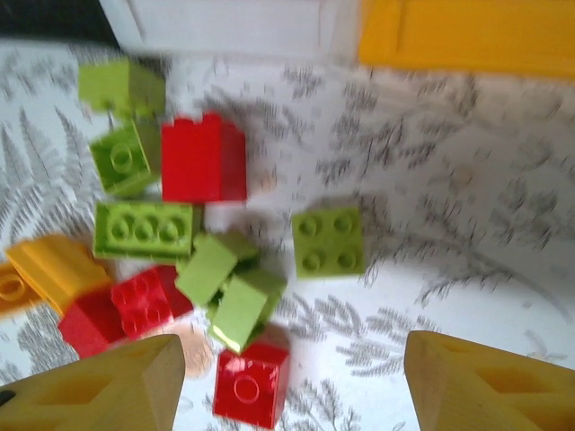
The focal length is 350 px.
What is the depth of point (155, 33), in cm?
16.7
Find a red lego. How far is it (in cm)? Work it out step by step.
Position in the image: (204, 152)
Edges: (202, 118), (204, 202)
Size in the image = √((204 - 202)² + (202 - 118)²) = 84 px
Actual size ≈ 4.0 cm
Distance = focal length · actual size / size in the image = 350 · 4.0 / 84 = 16.7 cm
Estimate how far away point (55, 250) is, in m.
0.195
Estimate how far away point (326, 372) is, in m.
0.180
